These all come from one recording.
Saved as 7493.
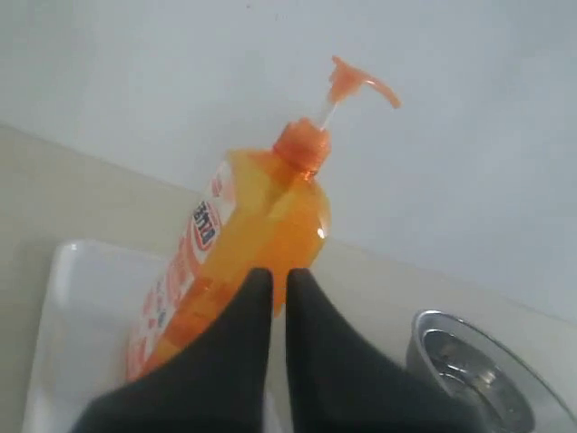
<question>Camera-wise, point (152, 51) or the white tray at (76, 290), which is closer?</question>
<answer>The white tray at (76, 290).</answer>
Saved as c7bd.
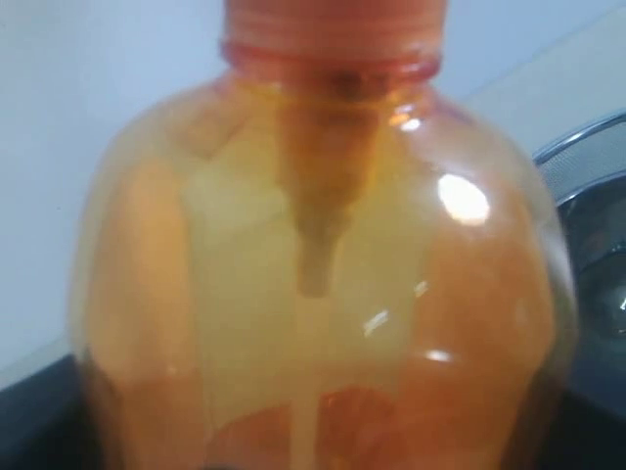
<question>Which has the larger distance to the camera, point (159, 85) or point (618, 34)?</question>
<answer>Point (618, 34).</answer>
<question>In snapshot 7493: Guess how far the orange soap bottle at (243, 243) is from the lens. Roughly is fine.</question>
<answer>300 mm.</answer>
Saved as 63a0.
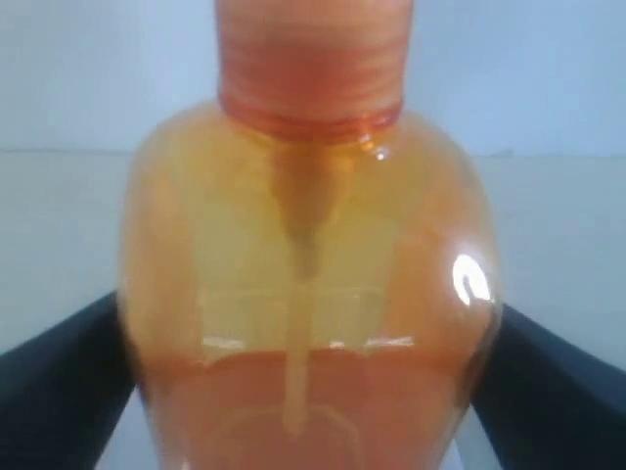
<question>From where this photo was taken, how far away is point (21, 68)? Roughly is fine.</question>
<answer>461 mm.</answer>
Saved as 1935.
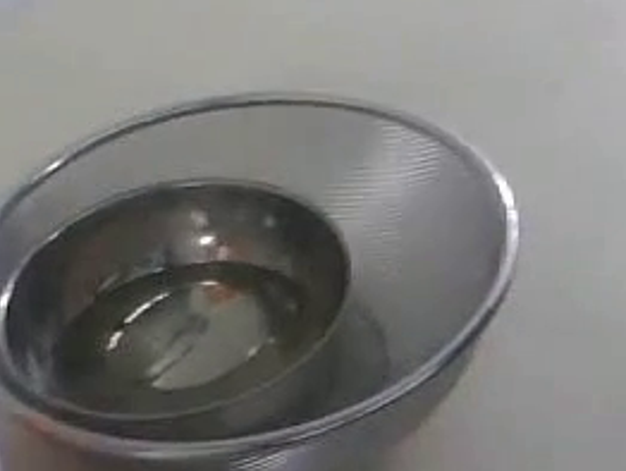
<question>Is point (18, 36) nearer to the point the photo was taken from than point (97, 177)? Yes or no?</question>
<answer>No.</answer>
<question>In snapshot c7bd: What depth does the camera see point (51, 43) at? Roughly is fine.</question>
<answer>379 mm.</answer>
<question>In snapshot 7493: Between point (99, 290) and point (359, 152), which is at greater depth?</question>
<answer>Point (359, 152).</answer>
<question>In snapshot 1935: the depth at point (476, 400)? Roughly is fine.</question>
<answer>477 mm.</answer>
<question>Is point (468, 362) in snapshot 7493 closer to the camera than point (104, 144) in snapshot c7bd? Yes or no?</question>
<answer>No.</answer>
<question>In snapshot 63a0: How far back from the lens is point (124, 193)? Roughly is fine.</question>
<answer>460 mm.</answer>
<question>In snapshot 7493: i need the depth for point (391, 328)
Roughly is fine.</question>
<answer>649 mm.</answer>
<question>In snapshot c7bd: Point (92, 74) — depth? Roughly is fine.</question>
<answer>398 mm.</answer>
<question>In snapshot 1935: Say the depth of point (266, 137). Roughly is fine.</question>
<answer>541 mm.</answer>
